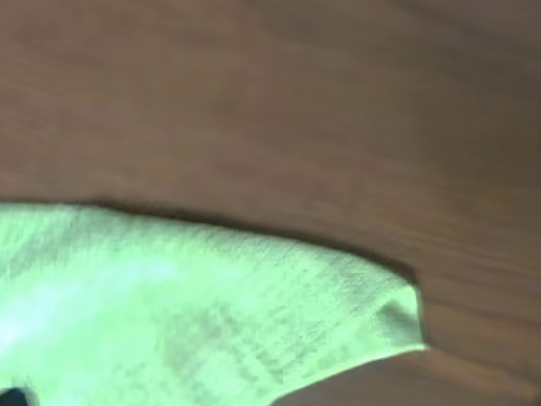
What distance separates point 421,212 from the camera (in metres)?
0.342

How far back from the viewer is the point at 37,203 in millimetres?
347

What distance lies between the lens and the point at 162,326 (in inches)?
13.15

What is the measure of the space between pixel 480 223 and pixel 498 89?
8.9 centimetres

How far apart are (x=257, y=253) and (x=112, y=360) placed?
111mm

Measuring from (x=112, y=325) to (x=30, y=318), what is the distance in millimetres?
52

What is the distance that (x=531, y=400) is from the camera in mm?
323

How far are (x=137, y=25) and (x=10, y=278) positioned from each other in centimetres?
18.3

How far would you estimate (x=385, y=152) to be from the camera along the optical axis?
0.348 m

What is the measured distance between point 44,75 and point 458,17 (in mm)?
275

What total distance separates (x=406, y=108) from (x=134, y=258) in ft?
0.654

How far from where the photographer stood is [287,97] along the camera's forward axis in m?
0.354

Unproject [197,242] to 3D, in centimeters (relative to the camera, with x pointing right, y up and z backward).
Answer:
(-4.6, -2.5, -34.1)

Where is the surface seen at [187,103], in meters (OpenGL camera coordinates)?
(-0.054, 0.064, -0.355)

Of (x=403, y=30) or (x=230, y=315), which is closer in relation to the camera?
(x=230, y=315)

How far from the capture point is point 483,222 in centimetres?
34.0

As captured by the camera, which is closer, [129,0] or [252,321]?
[252,321]

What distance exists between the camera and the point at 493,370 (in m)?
0.326

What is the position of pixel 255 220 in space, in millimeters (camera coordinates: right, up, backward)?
(-9, -11, -343)

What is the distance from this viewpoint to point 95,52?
0.361 meters
